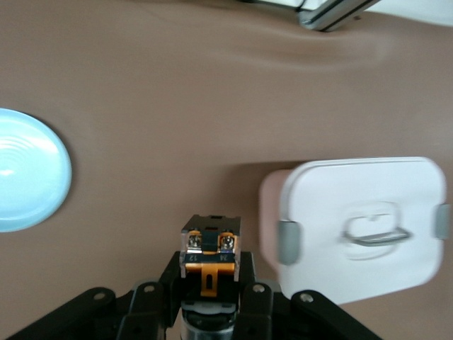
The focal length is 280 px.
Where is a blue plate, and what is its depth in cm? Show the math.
Position in the image: (35, 162)
Opposite edges: (35, 119), (35, 224)
Size in pixels = 224 - 119 = 105 px
True size ~ 16.4 cm
Depth = focal length * true size / size in pixels = 280 * 16.4 / 105 = 43.7 cm
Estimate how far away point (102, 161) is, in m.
0.46
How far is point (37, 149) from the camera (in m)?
0.43
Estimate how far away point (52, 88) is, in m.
0.43
